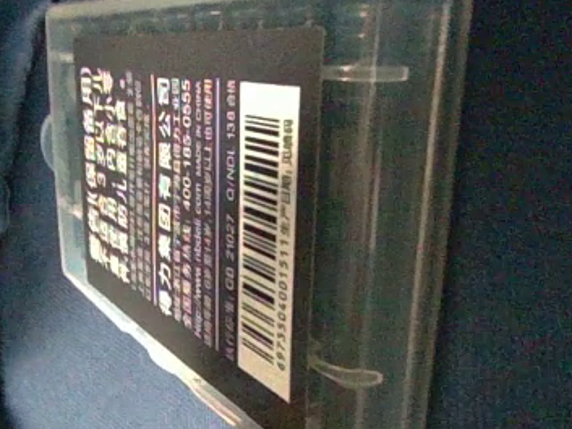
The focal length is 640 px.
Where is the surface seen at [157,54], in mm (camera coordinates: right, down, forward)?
(-17, -21, 85)

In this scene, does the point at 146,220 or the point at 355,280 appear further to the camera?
the point at 146,220

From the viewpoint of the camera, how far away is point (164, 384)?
11.5cm

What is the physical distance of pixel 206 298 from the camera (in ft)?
0.271

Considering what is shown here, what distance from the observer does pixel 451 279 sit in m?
0.070

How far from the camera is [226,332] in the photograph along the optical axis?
0.080m

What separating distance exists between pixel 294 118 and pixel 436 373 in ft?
0.106

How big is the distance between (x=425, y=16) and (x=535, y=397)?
0.038 meters

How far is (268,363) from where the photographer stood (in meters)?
0.074

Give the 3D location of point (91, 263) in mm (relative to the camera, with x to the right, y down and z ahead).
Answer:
(-35, 9, 111)

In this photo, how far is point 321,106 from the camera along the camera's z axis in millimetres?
62

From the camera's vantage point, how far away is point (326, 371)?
0.067 m

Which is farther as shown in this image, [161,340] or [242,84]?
[161,340]

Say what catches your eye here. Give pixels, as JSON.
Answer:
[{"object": "clear plastic case", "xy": [268, 224]}]

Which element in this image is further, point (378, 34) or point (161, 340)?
point (161, 340)

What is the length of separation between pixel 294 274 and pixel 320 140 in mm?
15

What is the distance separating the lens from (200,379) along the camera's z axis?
0.087m
